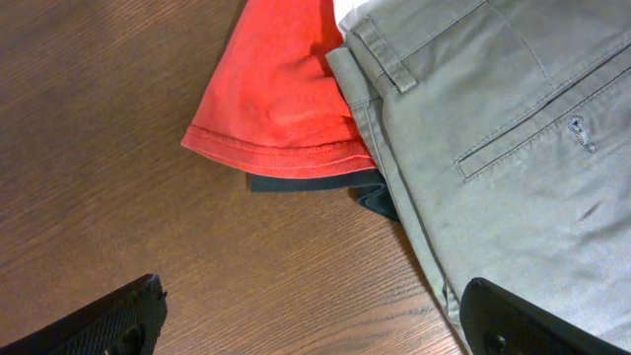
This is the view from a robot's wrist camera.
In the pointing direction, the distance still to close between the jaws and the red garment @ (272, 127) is 0.140 m.
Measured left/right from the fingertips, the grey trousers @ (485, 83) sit 0.100 m right.
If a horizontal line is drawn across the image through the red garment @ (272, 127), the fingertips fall below it.
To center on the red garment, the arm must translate left.
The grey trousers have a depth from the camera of 0.185 m.
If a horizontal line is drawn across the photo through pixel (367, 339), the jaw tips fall above it.
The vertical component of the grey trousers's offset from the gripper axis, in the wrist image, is 0.043 m up.
